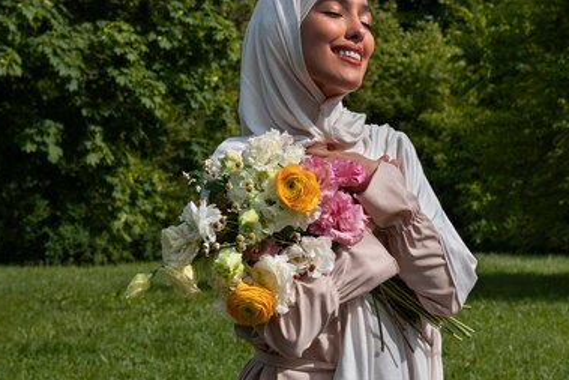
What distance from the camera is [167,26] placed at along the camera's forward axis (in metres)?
14.2

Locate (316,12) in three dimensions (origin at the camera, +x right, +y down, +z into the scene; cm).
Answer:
(8, -47, 328)

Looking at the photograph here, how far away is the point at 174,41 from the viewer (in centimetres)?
1409

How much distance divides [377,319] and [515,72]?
597 inches

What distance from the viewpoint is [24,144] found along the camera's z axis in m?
13.1

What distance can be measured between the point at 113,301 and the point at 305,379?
12212 mm

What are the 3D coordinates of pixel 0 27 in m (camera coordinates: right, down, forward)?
(-2.90, -1.66, 12.66)

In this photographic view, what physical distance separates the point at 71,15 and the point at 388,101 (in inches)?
665

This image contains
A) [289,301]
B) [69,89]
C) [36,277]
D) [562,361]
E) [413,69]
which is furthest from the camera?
[413,69]

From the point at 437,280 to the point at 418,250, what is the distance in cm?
9

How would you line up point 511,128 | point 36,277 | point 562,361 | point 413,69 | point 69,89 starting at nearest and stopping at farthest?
point 562,361 < point 69,89 < point 511,128 < point 36,277 < point 413,69

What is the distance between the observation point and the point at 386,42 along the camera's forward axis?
31.2m

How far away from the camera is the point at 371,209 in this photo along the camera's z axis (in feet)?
9.95

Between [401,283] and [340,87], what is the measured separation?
0.55m

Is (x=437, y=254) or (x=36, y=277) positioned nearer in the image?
(x=437, y=254)

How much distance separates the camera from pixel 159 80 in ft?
46.3

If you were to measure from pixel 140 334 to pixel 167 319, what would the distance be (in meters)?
1.16

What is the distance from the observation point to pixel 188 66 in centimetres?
1457

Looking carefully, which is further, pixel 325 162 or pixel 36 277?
pixel 36 277

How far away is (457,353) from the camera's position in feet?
32.6

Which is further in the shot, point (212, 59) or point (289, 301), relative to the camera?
point (212, 59)

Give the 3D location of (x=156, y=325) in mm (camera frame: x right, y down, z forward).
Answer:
(-1242, 1316, 11952)

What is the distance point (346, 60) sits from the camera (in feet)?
10.7
